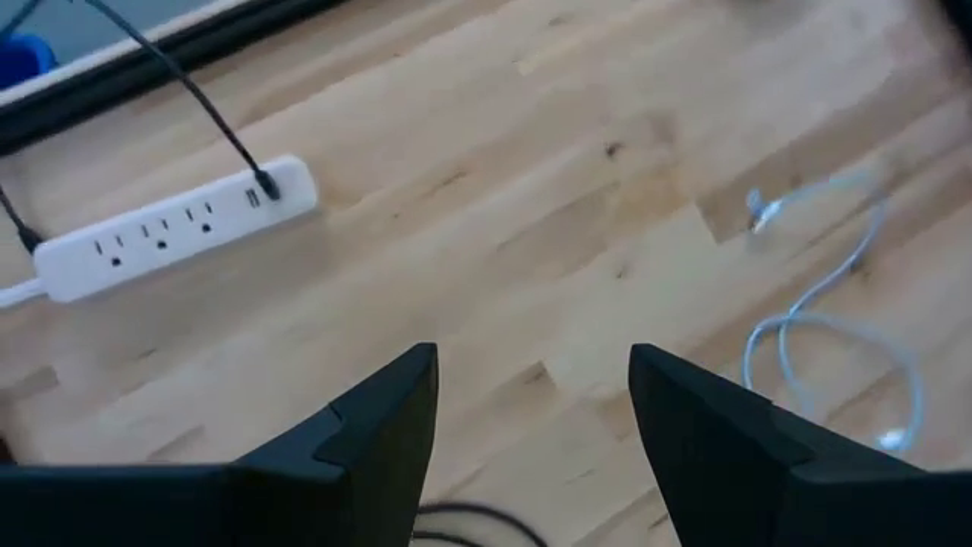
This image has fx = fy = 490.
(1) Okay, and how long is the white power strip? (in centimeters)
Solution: 18.0 cm.
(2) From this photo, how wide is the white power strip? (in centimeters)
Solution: 4.1 cm.
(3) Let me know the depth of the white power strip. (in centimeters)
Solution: 31.4 cm.
